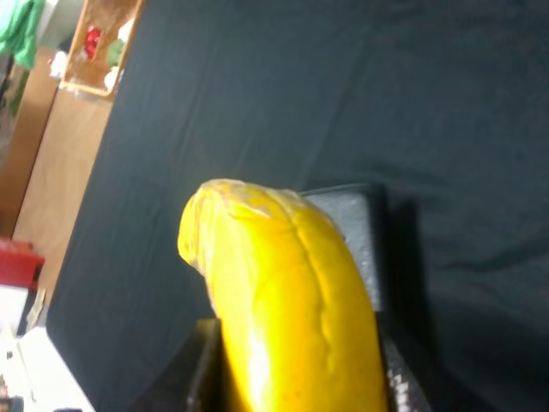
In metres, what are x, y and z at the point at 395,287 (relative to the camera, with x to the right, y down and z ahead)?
(0.070, 0.044, 0.294)

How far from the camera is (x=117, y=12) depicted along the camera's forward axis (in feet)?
4.834

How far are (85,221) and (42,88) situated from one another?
3.237 meters

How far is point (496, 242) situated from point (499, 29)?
4.91 inches

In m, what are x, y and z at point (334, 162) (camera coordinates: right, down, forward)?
(0.043, -0.033, 0.363)

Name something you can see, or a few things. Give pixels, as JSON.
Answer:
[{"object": "banana", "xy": [292, 318]}]

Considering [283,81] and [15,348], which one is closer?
[283,81]

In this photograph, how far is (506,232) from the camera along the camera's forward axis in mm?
272

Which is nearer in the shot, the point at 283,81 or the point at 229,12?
the point at 283,81

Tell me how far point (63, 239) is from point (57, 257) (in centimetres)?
10.3

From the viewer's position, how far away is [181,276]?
1.589 ft

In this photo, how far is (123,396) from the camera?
51.3 centimetres

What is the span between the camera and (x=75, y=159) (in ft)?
9.517

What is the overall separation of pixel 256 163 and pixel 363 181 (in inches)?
4.65

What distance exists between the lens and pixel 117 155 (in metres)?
0.665

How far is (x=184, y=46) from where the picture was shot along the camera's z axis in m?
0.587

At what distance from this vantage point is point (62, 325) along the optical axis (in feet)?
2.216

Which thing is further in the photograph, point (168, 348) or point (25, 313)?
point (25, 313)
